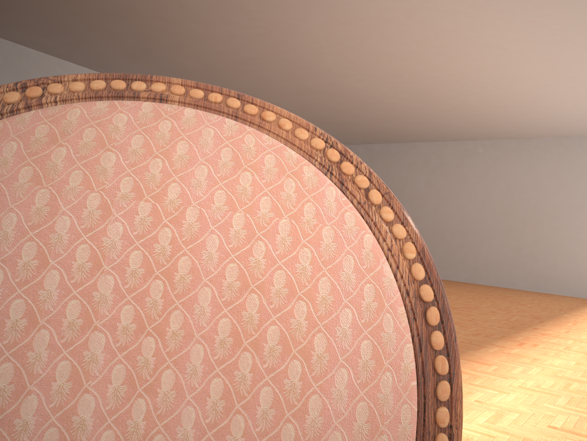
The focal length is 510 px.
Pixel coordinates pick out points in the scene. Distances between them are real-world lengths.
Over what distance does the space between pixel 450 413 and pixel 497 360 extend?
13.8ft

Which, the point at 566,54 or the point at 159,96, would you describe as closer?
the point at 159,96

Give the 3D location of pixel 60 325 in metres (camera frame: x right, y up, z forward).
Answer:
(-0.12, -0.05, 0.26)

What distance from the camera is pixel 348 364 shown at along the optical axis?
274 millimetres

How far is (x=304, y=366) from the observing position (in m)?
0.27

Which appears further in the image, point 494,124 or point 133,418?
point 494,124

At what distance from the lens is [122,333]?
270mm

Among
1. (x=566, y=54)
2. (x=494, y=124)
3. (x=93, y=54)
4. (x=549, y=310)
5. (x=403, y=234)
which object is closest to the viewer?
(x=403, y=234)

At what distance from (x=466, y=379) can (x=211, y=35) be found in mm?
7040

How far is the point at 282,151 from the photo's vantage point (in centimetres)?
31

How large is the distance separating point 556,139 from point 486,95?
13.6ft

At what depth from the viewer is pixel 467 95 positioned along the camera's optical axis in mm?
10313

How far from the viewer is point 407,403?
0.28 m

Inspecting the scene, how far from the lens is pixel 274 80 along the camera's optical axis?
34.7 ft

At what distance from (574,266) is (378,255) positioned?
14.2 metres

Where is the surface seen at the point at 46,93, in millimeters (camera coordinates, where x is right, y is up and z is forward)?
(-152, 82, 313)

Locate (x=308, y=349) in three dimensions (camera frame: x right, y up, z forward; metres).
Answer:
(0.01, -0.07, 0.27)

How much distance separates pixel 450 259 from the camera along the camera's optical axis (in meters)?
14.5

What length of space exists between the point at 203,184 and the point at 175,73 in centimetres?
1123

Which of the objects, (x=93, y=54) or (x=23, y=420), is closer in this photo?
(x=23, y=420)

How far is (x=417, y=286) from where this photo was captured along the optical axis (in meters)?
0.30

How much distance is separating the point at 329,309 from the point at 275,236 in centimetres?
5

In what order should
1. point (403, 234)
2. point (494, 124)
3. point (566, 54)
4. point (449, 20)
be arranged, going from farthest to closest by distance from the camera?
point (494, 124) > point (566, 54) > point (449, 20) > point (403, 234)
